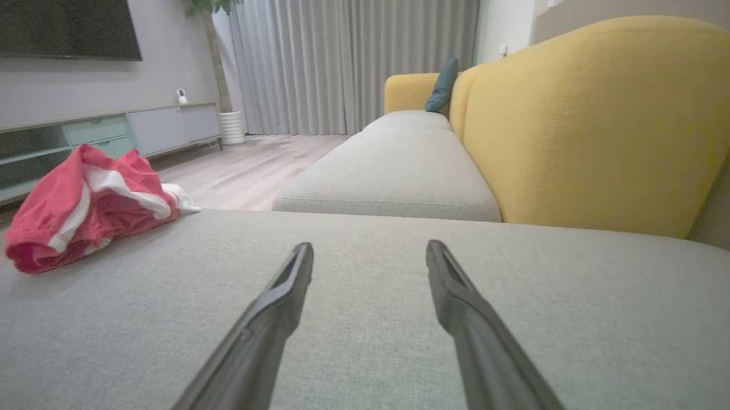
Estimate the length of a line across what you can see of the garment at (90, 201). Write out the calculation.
Physical span ≈ 13.2 cm
Endpoints: (71, 153), (108, 244)
Span in pixels = √((108 − 71)² + (244 − 153)²) = 98 px
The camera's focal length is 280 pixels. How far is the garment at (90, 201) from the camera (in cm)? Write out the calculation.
Distance from the camera = focal length × physical span / span in pixels = 280 × 13.2 / 98 = 37.7 cm
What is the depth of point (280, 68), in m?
3.651
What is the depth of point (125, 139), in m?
2.052
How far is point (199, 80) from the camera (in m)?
3.098
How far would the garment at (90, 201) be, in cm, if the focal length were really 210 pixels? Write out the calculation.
Distance from the camera = focal length × physical span / span in pixels = 210 × 13.2 / 98 = 28.3 cm
